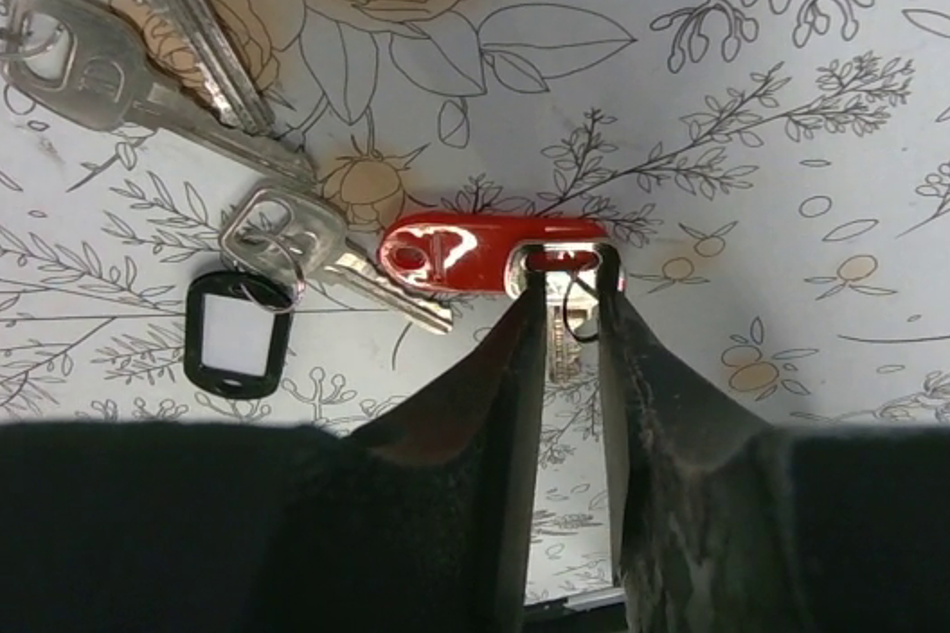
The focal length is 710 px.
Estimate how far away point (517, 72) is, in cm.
12.2
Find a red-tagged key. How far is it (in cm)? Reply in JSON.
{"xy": [432, 250], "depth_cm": 14.5}
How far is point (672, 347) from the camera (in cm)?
17.2
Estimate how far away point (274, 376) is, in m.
0.170
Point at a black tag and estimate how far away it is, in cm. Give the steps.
Pixel: (233, 329)
Opposite edges: (187, 333), (289, 337)
Span in the image = √((289 − 187)² + (337 − 333)²) = 102 px
Physical span ≈ 2.2 cm
Depth = focal length × physical span ÷ span in the image = 710 × 2.2 ÷ 102 = 15.3 cm
